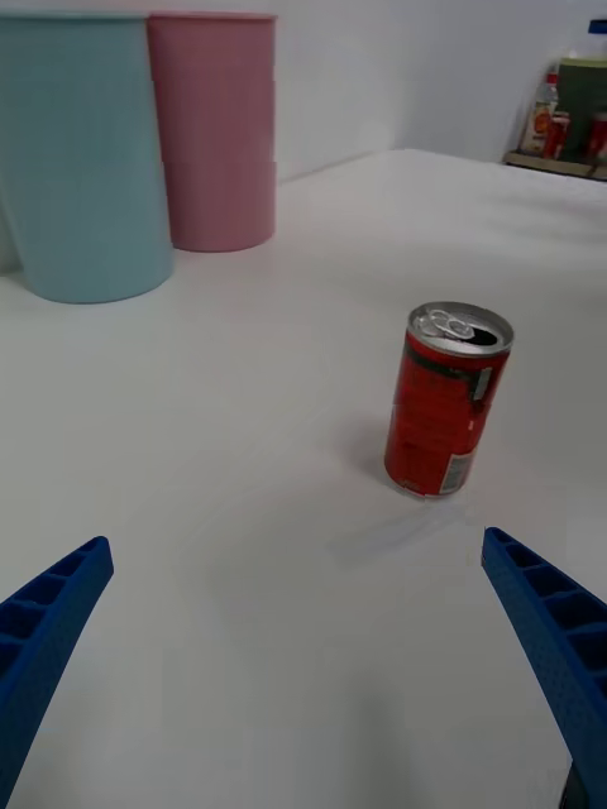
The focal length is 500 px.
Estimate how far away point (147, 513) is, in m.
0.280
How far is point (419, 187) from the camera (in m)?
0.804
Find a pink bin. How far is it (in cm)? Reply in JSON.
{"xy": [214, 91], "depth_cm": 48.3}
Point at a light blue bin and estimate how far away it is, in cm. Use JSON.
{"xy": [82, 183], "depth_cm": 41.6}
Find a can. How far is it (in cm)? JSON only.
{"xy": [449, 372], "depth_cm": 23.8}
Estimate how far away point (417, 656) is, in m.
0.219
